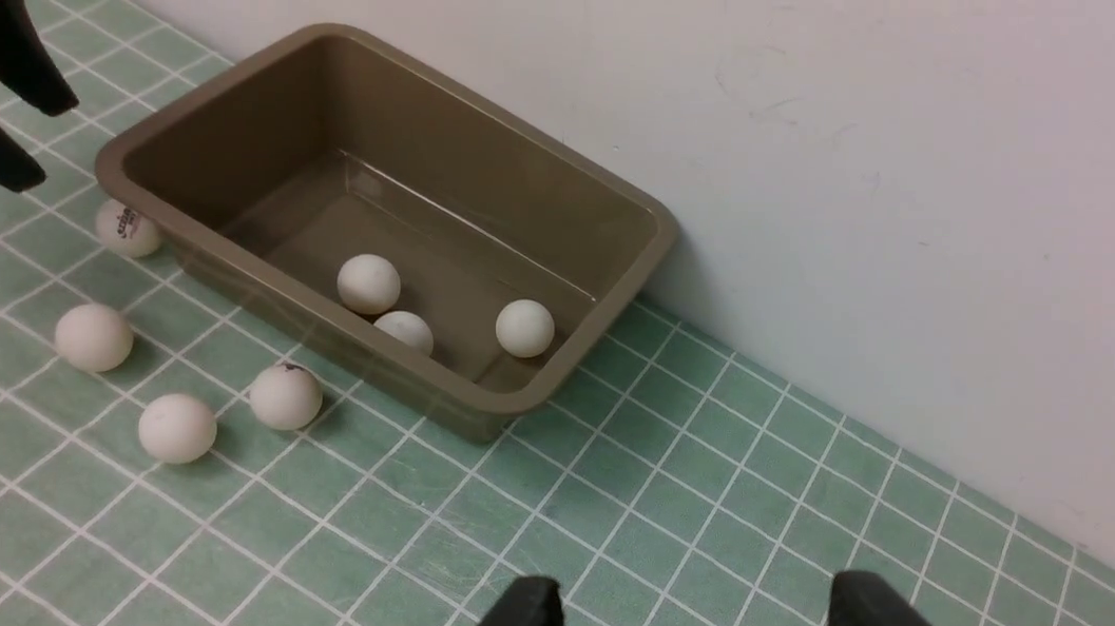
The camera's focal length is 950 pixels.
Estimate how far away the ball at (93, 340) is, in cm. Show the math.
True span ≈ 3.9 cm
Edge pixels: (93, 304), (93, 371)
Span in the image = 371 − 304 = 67 px
Distance from the camera = focal length × true span / span in the image = 950 × 3.9 / 67 = 55.3 cm
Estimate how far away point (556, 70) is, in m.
0.640
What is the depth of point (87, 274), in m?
0.614
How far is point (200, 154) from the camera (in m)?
0.615
